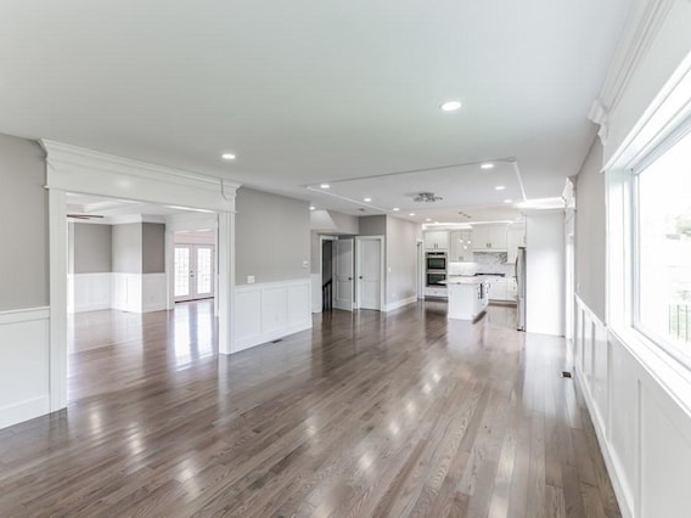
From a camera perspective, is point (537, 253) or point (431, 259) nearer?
point (537, 253)

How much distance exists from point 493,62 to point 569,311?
5521 mm

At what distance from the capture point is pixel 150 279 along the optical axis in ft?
30.0

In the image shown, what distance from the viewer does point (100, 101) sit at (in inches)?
94.1

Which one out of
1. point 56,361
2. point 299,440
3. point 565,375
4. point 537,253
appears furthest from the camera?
point 537,253

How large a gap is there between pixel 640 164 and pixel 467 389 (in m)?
2.62

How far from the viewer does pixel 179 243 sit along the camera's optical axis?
1121cm

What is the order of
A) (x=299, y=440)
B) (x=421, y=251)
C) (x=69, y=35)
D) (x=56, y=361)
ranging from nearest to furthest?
1. (x=69, y=35)
2. (x=299, y=440)
3. (x=56, y=361)
4. (x=421, y=251)

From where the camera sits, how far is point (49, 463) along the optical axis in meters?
2.42

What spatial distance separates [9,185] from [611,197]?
472cm

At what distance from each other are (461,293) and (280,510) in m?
6.90

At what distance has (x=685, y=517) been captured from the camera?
4.18 feet

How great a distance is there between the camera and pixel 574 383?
4154 millimetres

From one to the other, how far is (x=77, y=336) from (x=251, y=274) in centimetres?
357

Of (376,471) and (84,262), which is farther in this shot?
(84,262)

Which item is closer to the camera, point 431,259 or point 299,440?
point 299,440

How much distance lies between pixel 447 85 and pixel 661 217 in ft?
4.57

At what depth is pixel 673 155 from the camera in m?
1.81

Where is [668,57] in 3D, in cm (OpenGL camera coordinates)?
(115, 72, -132)

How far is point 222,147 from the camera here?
3448 mm

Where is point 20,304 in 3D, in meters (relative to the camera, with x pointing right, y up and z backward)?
(-2.88, -0.40, -3.06)

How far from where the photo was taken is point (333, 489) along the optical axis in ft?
7.25

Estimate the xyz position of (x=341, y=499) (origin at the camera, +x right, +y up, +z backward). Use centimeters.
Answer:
(-3, -142, -212)
